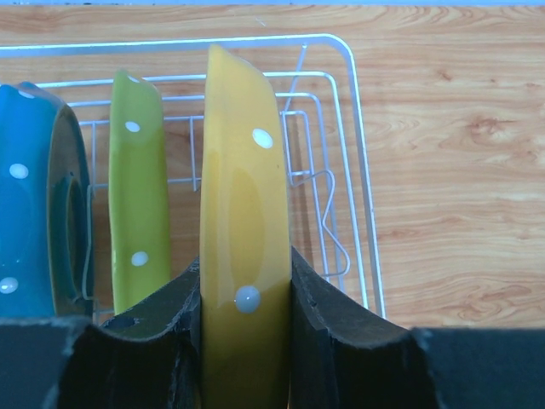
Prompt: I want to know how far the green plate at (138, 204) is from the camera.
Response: 15.8 cm.

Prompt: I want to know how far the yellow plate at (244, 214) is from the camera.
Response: 10.1 cm.

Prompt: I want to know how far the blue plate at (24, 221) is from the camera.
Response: 15.7 cm.

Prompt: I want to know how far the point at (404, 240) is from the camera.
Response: 37.5 cm.

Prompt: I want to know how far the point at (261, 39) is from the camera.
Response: 27.0 cm.

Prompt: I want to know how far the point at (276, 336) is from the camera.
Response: 9.9 cm.

